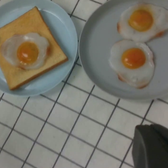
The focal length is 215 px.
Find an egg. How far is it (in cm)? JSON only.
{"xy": [25, 50], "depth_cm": 37.2}
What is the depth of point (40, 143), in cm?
37.9
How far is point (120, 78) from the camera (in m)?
0.363
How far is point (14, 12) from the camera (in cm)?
41.6
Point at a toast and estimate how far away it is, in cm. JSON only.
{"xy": [18, 75], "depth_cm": 37.9}
